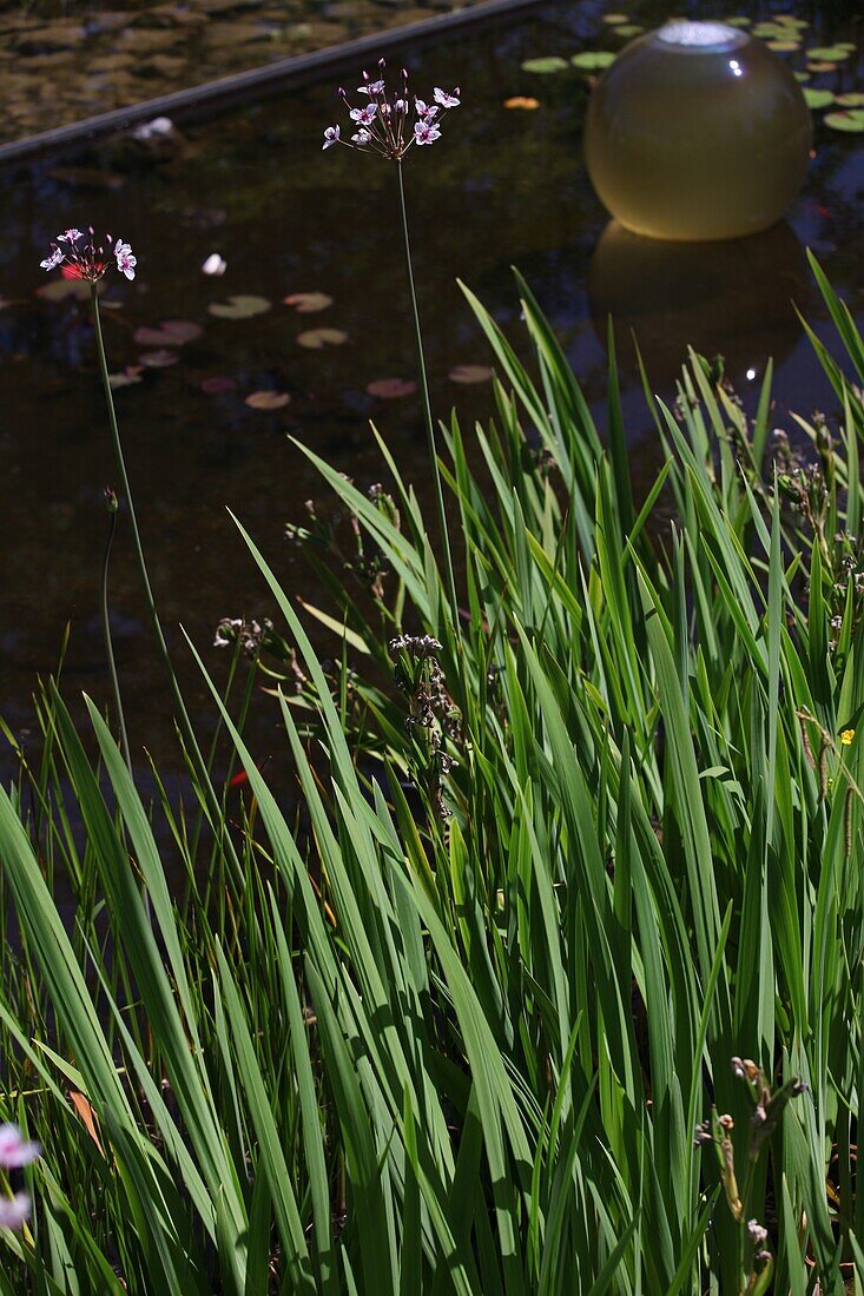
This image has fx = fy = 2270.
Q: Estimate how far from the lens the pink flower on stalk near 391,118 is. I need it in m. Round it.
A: 1.77 m
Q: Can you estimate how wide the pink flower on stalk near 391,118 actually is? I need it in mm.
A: 104 mm
